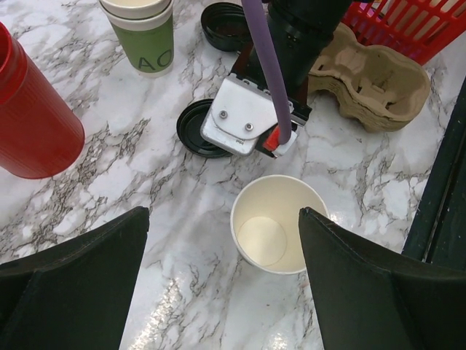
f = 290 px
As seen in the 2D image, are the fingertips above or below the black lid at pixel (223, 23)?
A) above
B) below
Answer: B
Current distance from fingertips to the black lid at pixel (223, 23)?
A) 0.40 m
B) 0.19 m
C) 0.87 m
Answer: A
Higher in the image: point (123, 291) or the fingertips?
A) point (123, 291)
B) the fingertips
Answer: B
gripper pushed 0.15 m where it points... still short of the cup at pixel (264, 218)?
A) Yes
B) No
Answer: B
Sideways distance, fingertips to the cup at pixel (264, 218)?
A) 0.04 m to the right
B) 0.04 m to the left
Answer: A
